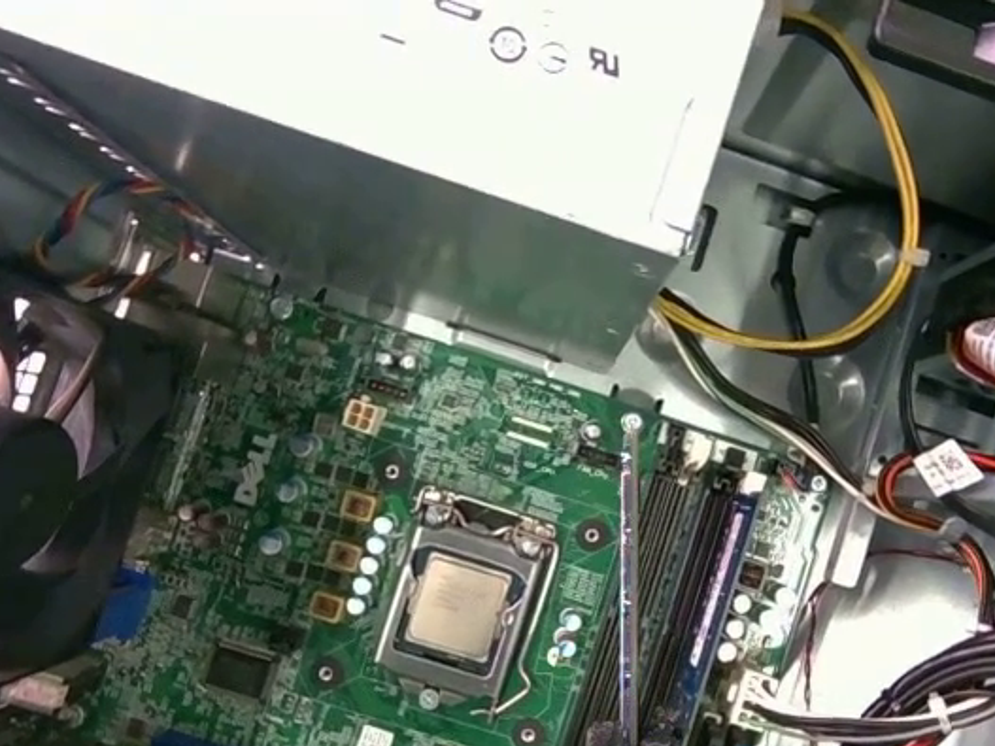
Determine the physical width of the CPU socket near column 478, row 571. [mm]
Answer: 50 mm
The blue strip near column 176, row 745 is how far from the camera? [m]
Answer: 0.252 m
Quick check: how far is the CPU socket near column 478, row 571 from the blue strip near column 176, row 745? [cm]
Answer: 11.7 cm
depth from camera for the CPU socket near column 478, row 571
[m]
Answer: 0.264 m
